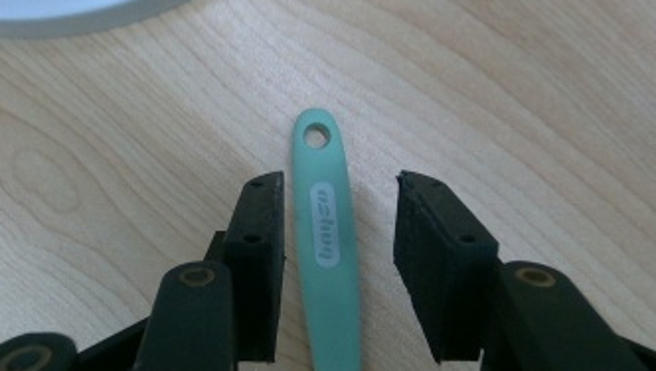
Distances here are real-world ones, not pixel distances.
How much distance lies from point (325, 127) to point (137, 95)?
0.06m

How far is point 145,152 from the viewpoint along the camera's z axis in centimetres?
13.0

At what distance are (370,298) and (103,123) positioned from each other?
0.10m

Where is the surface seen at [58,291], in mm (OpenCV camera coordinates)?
(-82, 32, 126)

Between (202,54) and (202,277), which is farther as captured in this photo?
(202,54)

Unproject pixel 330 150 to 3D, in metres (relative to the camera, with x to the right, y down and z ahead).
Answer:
(0.001, -0.010, 0.129)

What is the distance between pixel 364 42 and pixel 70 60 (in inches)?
3.64

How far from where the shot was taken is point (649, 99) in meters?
0.14

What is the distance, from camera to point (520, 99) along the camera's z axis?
5.50 inches

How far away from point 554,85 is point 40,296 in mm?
174

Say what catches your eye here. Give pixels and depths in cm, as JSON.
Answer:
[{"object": "light wooden table", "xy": [528, 70], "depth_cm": 14.0}, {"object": "slim plastic utensil handle", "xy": [328, 259], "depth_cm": 12.8}]

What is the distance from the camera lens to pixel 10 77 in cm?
12.7

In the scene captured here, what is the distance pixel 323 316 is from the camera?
12.8cm

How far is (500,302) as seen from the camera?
0.07 metres

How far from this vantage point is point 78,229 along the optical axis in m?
0.13

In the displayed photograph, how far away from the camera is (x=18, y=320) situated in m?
0.12

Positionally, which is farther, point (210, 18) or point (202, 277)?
point (210, 18)
